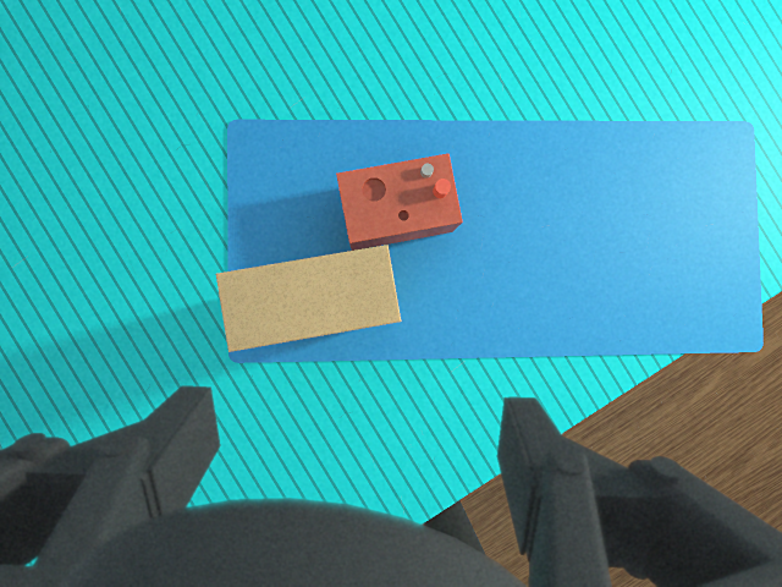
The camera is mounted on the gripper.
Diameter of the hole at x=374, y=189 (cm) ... 2.1 centimeters
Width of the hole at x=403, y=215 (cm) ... 0.9 centimeters
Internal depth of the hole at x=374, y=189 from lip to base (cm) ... 0.6 centimeters
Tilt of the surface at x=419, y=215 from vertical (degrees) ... 90 degrees
